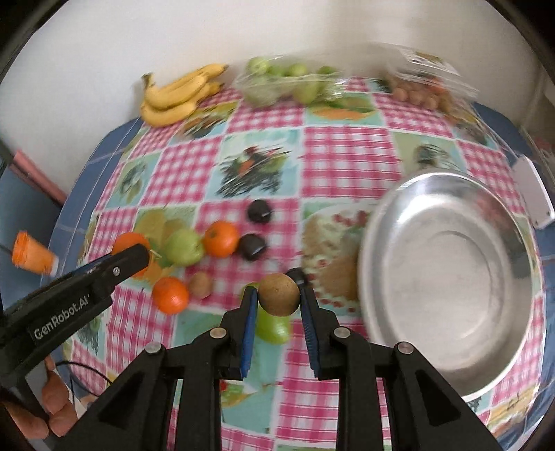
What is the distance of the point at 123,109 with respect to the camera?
1.389 ft

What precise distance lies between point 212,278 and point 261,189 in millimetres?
111

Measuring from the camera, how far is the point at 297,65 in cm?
29.3

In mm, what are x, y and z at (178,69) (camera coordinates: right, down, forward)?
(-224, -386, 333)

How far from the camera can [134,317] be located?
0.669ft

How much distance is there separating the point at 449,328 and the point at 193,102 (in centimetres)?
52.1

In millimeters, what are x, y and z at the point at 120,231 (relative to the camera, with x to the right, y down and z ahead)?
(-243, -10, 267)

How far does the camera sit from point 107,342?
19.5cm

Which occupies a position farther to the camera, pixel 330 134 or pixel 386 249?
pixel 330 134

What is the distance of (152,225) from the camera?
0.254 meters

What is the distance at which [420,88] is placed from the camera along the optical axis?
0.805 ft

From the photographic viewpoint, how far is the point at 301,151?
0.821 ft

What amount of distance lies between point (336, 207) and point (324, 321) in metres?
0.147

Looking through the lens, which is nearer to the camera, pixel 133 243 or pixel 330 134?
pixel 133 243

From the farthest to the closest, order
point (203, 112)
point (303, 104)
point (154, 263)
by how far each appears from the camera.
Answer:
point (203, 112) > point (303, 104) > point (154, 263)

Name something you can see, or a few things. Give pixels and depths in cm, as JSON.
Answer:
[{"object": "green apple", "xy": [183, 247], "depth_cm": 19.0}, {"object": "kiwi", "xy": [279, 294], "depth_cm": 11.3}, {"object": "steel bowl", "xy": [381, 243], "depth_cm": 17.2}]

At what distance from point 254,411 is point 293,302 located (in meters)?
0.127

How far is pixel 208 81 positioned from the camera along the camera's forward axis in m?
0.349
